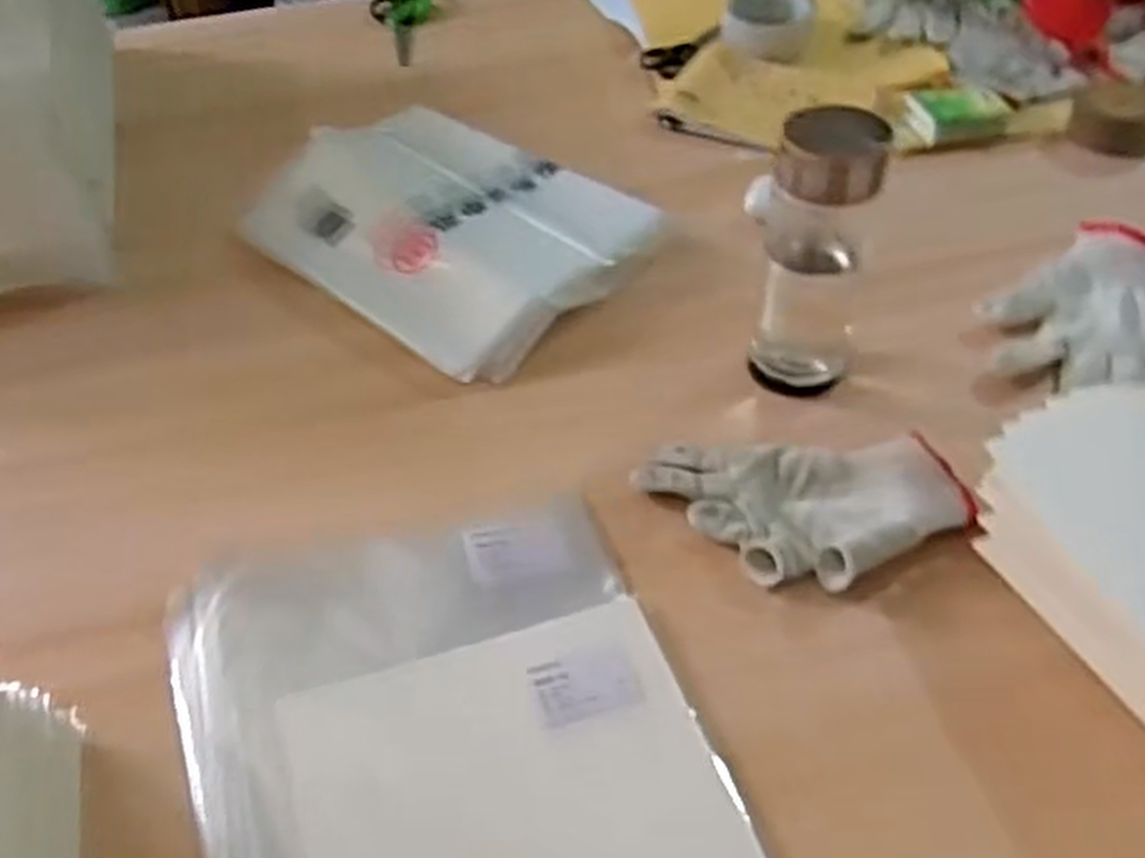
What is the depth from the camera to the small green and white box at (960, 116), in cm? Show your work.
Edges: (905, 122), (1014, 109)
True size across the view ≈ 9.6 cm
Apparent size = √((1014 − 905)² + (122 − 109)²) = 110 px
Focal length ≈ 1040 px
Distance = focal length × true size ÷ apparent size = 1040 × 9.6 ÷ 110 = 90.8 cm
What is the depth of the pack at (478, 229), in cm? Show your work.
Edges: (311, 130), (578, 308)
True size across the view ≈ 26.4 cm
Apparent size = √((578 − 311)² + (308 − 130)²) = 321 px
Distance = focal length × true size ÷ apparent size = 1040 × 26.4 ÷ 321 = 85.5 cm
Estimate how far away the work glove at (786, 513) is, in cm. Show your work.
Edges: (643, 491), (956, 473)
True size across the view ≈ 18.7 cm
Apparent size = √((956 − 643)² + (491 − 473)²) = 314 px
Distance = focal length × true size ÷ apparent size = 1040 × 18.7 ÷ 314 = 61.9 cm
